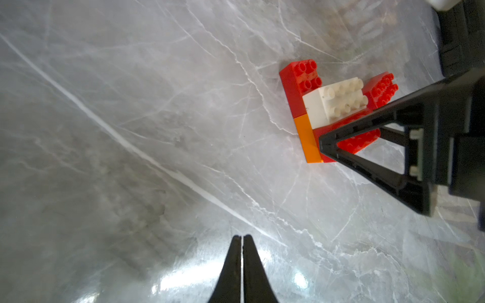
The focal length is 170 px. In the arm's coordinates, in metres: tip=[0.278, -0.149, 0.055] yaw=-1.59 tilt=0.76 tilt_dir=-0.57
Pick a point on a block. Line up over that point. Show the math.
Block: at (337, 100)
Going straight down, the gripper lands at: (216, 226)
Offset right in the image ≈ 0.101 m
Offset up in the image ≈ 0.101 m
Image right, in the arm's axes = (cos(yaw), sin(yaw)) = (cos(-1.59), sin(-1.59)) = (-0.019, -1.000)
Image up, in the arm's axes = (-sin(yaw), cos(yaw)) = (1.000, -0.019)
Move = offset right · image right + offset up · image up = 0.101 · (-0.019, -1.000) + 0.101 · (1.000, -0.019) = (0.099, -0.103) m
Target = tip + move = (0.278, -0.149) + (0.099, -0.103) = (0.377, -0.252) m
Length of the move = √(0.099² + (-0.103)²) = 0.143 m
Lined up to begin with (within 0.02 m)? 0.143 ≥ 0.02, so no
